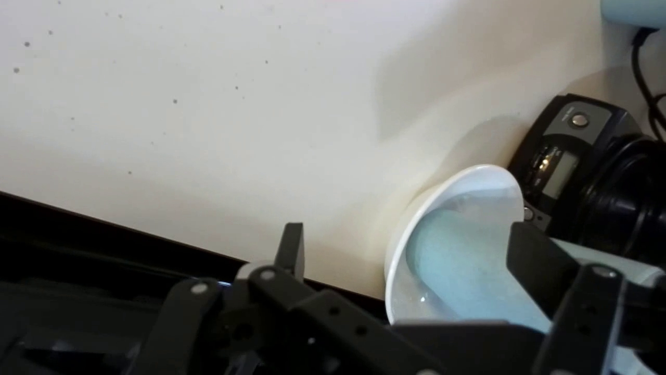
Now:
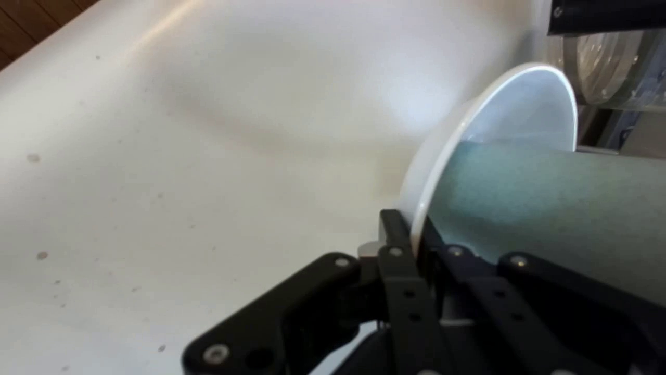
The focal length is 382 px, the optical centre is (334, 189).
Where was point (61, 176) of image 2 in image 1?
out of view
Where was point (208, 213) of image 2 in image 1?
out of view
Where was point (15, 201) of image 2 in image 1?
out of view
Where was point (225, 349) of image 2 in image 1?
on the gripper
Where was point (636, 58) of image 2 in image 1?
out of view
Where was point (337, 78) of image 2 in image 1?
out of view
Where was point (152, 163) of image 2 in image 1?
out of view
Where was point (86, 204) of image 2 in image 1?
out of view
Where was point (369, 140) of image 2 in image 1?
out of view
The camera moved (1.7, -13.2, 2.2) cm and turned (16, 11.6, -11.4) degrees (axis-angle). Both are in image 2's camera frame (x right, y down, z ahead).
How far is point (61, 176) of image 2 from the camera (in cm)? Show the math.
Same point in image 1: out of view, so can't triangulate
Depth by eye ≈ 11.9 cm
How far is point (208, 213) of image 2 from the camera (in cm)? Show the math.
Same point in image 1: out of view, so can't triangulate
Depth by eye ≈ 15.3 cm
